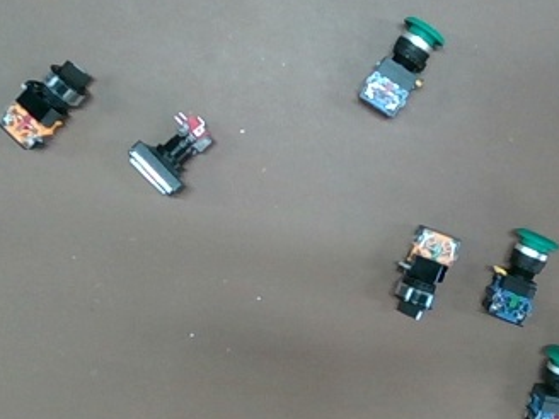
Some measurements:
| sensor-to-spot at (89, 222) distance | 583 millimeters |
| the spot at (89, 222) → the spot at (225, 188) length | 122 millimeters |
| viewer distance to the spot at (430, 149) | 566 millimeters |
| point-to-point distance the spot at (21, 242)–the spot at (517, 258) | 430 millimeters |
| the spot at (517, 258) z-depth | 555 millimeters |
